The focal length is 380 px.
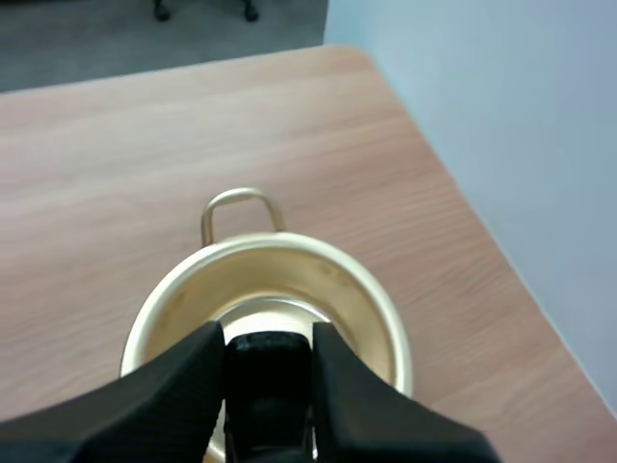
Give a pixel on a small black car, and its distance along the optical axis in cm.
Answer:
[267,381], 11.0 cm

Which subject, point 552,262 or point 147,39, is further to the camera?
point 147,39

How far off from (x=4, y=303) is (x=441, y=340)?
429 mm

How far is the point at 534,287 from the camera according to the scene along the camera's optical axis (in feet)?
1.32

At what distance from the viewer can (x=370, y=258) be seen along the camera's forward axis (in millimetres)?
415

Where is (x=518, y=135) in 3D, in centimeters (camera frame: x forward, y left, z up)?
(39.3, -22.0, 10.6)

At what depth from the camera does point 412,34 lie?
1.656 feet

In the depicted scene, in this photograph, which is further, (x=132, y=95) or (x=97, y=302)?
(x=132, y=95)

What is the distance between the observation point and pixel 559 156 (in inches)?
14.07

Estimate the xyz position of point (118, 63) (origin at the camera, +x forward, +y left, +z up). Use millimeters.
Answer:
(1544, 805, 719)

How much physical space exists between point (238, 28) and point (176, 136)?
1.51 m

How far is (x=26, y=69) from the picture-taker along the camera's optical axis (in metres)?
1.48

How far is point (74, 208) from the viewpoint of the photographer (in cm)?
42.1

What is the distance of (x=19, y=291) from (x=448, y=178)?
0.50m

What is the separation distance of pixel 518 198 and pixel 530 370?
180 millimetres

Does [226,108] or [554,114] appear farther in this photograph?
[226,108]

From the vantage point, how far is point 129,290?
1.235 feet

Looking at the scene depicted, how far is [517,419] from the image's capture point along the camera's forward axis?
1.106 feet
